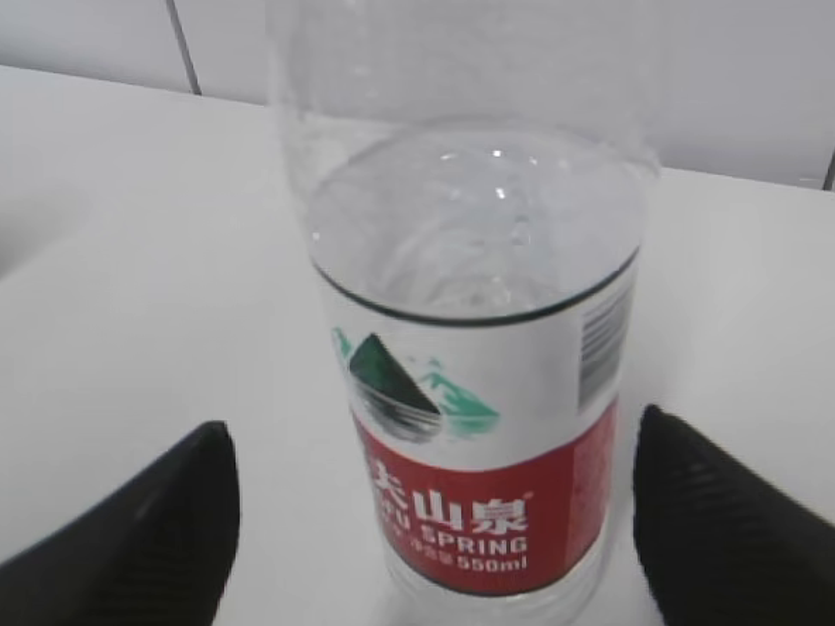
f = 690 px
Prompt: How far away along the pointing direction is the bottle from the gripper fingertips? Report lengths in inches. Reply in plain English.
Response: 11.4 inches.

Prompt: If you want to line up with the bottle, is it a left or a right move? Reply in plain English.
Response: Right, judging by the image.

